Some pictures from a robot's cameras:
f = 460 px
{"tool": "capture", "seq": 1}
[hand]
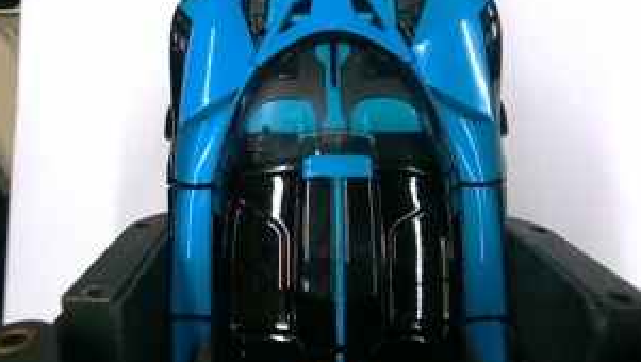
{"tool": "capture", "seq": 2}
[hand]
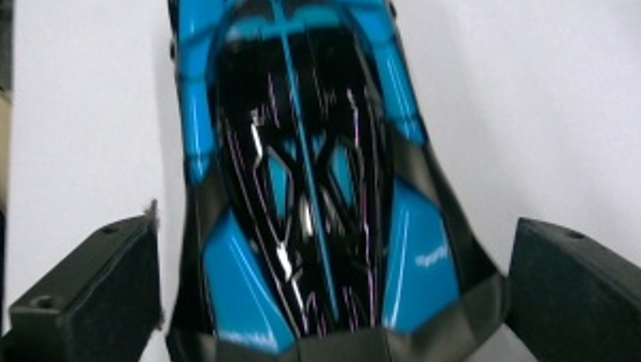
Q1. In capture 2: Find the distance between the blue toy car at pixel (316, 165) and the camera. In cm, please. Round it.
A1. 11 cm

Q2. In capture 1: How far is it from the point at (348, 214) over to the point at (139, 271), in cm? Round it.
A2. 3 cm

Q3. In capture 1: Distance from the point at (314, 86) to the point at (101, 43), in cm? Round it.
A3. 10 cm

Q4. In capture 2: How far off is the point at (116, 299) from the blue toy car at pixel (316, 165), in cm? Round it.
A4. 5 cm

